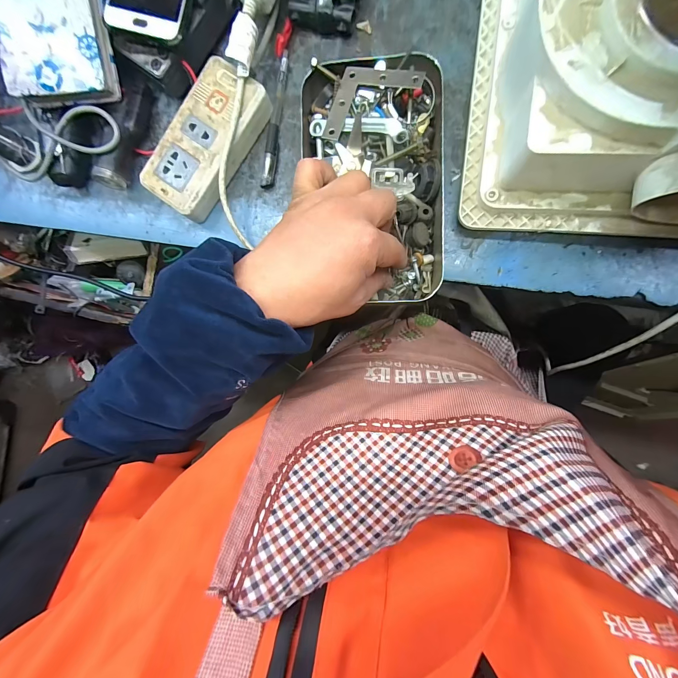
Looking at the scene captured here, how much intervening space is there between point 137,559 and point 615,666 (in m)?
0.21

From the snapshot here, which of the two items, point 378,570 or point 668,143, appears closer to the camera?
point 378,570

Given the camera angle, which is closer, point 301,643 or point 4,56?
point 301,643

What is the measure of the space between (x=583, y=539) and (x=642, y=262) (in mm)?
301

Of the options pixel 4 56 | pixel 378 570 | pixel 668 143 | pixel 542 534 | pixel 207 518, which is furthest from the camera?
pixel 4 56

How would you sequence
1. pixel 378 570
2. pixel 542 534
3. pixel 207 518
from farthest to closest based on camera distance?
pixel 207 518, pixel 378 570, pixel 542 534

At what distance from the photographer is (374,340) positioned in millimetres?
338

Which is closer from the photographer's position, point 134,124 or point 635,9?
point 635,9

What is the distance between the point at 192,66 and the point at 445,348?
0.39 m

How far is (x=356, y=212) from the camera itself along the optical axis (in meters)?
0.21

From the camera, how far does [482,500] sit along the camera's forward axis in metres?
0.12

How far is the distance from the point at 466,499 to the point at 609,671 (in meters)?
0.07

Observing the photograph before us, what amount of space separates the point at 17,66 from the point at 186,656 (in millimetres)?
490

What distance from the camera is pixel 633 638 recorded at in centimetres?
11.1

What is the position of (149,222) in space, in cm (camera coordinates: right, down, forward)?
(-21.9, -13.5, 35.1)

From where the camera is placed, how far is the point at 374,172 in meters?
0.26

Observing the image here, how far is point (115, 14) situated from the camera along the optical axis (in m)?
0.28

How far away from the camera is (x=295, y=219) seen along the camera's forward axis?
0.22 m

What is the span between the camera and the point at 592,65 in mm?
197

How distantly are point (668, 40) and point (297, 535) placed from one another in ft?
1.19

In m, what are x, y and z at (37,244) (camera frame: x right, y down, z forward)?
(-0.473, -0.150, 0.478)

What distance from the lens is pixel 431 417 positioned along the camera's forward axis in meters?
0.20

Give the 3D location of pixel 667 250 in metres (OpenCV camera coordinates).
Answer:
(0.304, -0.082, 0.281)
